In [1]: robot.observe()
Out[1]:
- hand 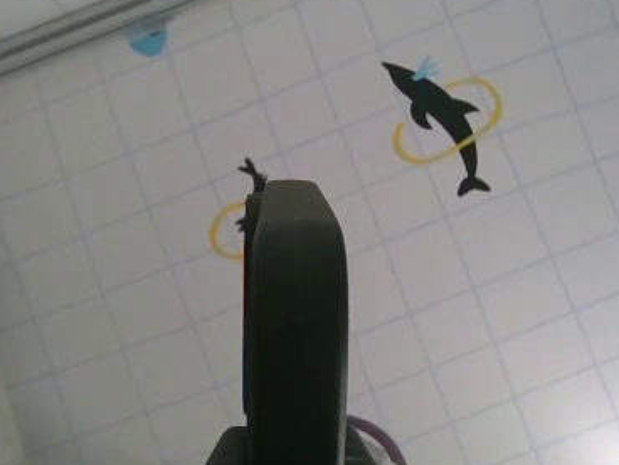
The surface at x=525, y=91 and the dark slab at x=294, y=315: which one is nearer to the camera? The dark slab at x=294, y=315.
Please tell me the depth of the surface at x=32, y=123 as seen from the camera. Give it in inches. Around 30.3 inches.
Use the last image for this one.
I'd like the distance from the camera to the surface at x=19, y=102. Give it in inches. Around 30.4 inches.
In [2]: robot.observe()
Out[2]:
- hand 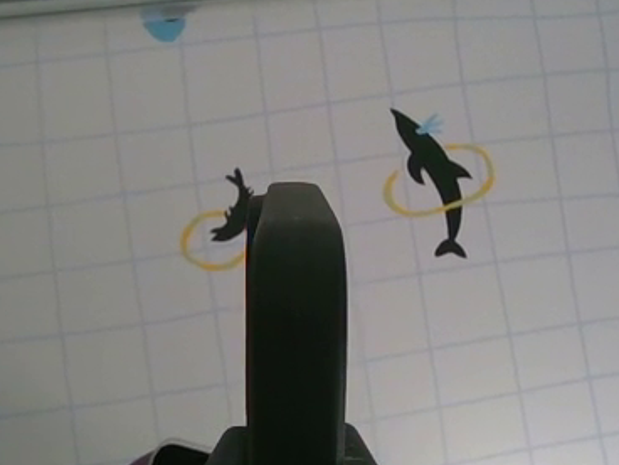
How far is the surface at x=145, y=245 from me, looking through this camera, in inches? Around 28.4 inches.
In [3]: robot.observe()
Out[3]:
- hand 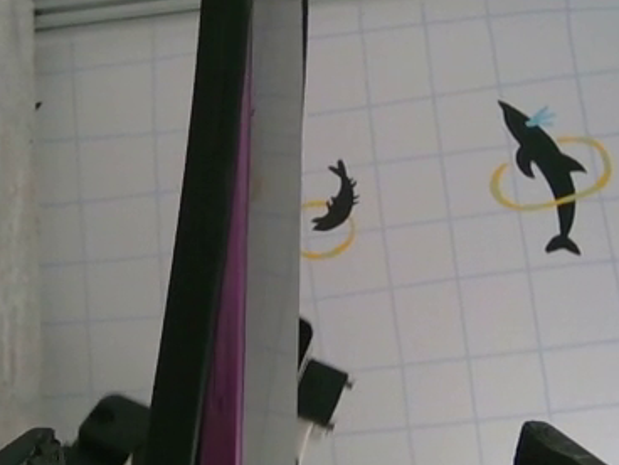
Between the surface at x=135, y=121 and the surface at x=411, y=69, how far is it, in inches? Around 12.9 inches.
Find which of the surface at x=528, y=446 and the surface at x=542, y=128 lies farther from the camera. The surface at x=542, y=128.
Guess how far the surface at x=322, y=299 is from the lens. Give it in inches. Around 28.7 inches.
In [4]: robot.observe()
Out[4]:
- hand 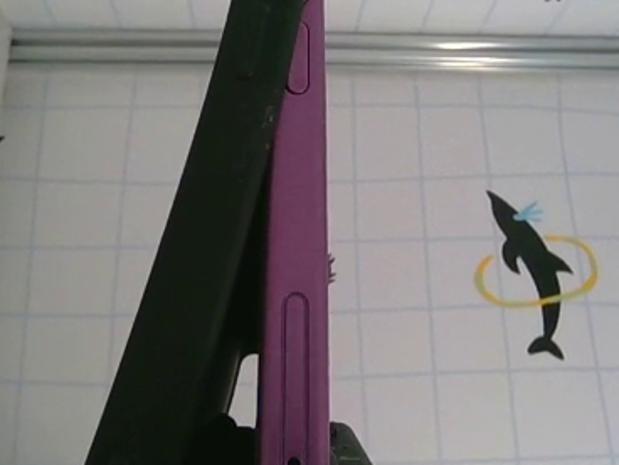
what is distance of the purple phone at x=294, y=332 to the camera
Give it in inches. Around 3.1 inches.
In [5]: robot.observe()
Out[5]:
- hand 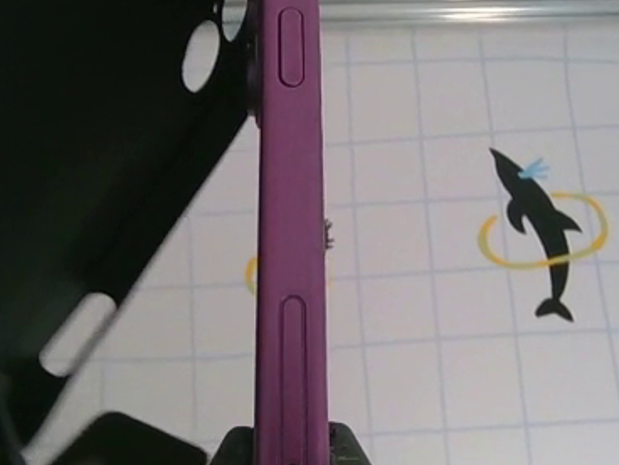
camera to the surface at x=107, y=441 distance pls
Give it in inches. Around 7.2 inches.
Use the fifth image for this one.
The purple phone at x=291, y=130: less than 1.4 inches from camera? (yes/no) No.
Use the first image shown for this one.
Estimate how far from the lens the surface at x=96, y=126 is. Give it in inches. Around 30.3 inches.
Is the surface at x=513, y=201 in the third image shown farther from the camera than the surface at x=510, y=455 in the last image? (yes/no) Yes.
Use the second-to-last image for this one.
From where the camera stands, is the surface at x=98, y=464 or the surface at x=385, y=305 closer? The surface at x=98, y=464.
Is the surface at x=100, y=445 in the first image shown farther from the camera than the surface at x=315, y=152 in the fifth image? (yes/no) Yes.
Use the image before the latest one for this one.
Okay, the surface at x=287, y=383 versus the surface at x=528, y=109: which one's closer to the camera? The surface at x=287, y=383.
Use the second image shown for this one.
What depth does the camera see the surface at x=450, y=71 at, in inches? Around 31.3 inches.
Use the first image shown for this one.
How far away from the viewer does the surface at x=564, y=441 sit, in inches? Around 29.7 inches.
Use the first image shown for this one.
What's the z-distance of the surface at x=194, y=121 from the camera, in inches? Around 30.4 inches.
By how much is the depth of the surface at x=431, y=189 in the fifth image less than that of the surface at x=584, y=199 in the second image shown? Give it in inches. 4.5 inches.
